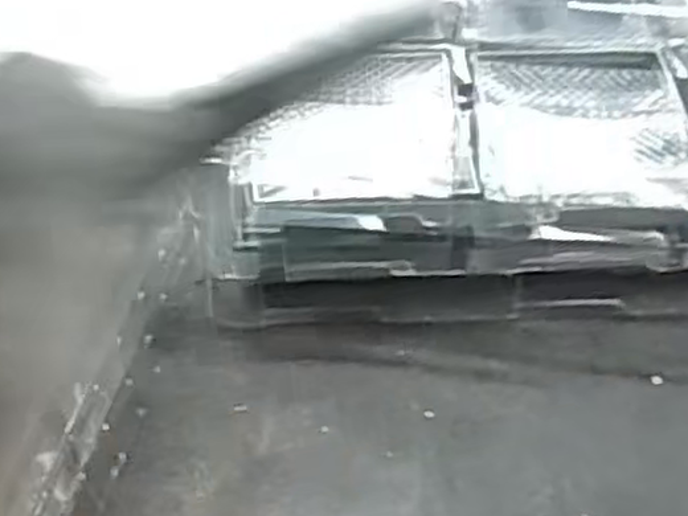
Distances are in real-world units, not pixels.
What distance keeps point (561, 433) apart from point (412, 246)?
0.486ft

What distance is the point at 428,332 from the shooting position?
1.935ft

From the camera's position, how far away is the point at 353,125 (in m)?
0.611

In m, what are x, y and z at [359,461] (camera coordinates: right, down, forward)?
(0.010, 0.117, 0.518)

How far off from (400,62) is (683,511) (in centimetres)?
33.5

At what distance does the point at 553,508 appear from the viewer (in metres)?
0.503

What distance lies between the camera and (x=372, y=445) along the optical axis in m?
0.527

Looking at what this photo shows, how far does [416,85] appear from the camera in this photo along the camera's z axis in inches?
24.49

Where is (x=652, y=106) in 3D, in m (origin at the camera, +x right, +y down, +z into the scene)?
(0.207, -0.099, 0.622)

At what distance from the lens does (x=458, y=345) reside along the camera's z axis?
583mm

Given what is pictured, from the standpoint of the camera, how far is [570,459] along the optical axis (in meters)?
0.525

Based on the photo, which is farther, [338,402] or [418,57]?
[418,57]

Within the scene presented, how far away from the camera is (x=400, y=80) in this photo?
62.2 centimetres

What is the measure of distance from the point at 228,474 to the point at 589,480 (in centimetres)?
20.7

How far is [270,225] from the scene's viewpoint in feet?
1.749

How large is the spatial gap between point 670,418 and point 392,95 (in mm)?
271

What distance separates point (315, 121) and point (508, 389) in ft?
0.693

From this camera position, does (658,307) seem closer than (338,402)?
No

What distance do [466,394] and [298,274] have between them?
0.125m

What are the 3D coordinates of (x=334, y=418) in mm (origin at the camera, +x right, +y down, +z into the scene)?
(-5, 96, 539)
